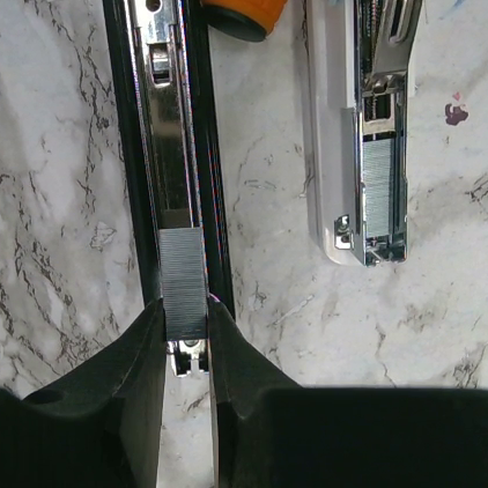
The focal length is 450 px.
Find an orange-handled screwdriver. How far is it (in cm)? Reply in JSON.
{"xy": [242, 1], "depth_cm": 12.6}
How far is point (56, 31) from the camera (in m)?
0.15
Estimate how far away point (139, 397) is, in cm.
8.2
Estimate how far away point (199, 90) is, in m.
0.14
